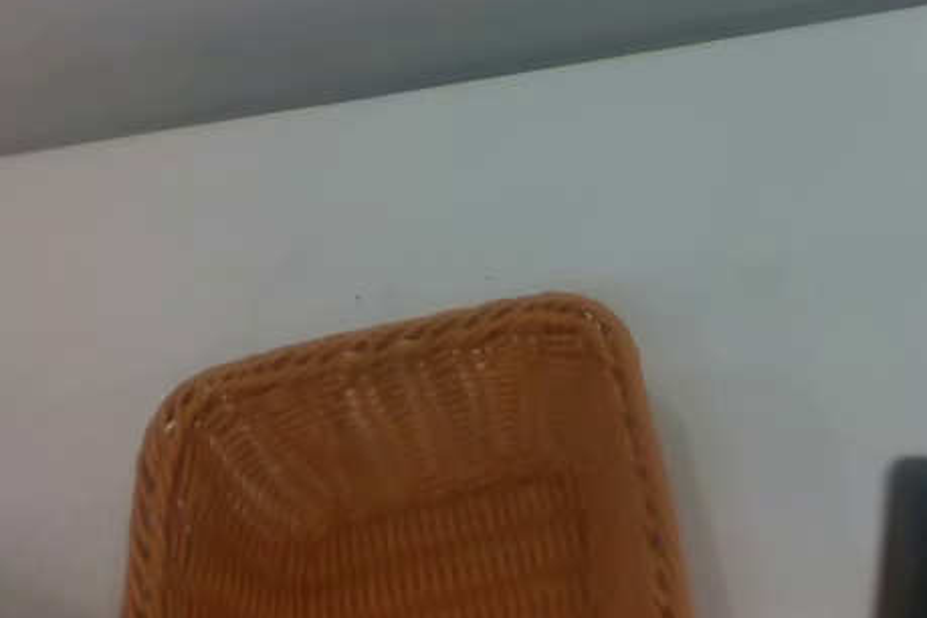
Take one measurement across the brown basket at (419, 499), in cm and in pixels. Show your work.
Physical span ≈ 20.5 cm
Edge pixels: (136, 490), (665, 490)
Span in the image = 665 - 136 = 529 px
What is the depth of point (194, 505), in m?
0.496
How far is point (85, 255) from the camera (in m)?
0.674
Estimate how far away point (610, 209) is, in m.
0.639
